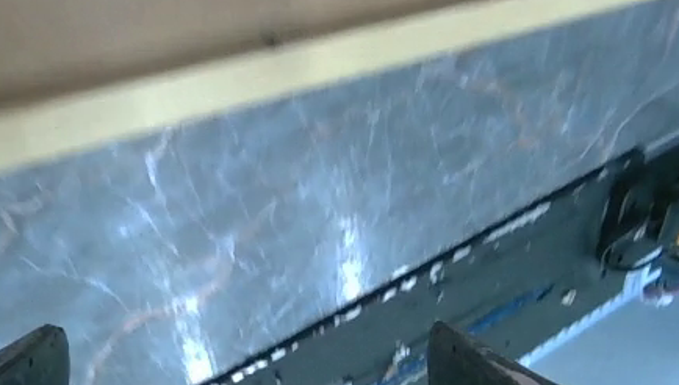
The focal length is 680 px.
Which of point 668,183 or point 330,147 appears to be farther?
point 668,183

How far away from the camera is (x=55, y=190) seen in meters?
0.200

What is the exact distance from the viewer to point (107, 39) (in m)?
0.191

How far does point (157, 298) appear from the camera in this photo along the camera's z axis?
0.242m

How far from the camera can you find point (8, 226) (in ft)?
0.641

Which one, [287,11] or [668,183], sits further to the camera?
[668,183]

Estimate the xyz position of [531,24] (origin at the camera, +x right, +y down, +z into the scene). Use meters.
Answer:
(0.074, -0.066, 0.285)

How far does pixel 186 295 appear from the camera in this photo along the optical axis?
0.250 meters

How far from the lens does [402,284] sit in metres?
0.329

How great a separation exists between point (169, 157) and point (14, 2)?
0.068 meters

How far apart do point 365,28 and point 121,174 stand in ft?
0.311

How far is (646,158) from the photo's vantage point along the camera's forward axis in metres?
0.415

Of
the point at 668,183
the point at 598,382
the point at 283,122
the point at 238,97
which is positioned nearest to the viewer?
the point at 238,97

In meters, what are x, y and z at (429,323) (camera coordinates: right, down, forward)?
(0.046, 0.068, 0.356)

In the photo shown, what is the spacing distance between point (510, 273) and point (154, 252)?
8.58 inches

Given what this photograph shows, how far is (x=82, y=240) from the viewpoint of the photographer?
213mm

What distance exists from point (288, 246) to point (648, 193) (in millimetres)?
246

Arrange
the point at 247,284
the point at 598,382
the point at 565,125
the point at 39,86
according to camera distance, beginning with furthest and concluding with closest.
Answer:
the point at 598,382, the point at 565,125, the point at 247,284, the point at 39,86

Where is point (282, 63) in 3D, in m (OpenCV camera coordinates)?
(-0.019, -0.041, 0.223)

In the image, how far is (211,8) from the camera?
0.207m

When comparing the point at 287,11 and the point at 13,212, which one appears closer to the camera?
the point at 13,212

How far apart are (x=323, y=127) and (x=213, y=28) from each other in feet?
0.201

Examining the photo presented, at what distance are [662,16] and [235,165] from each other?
9.38 inches
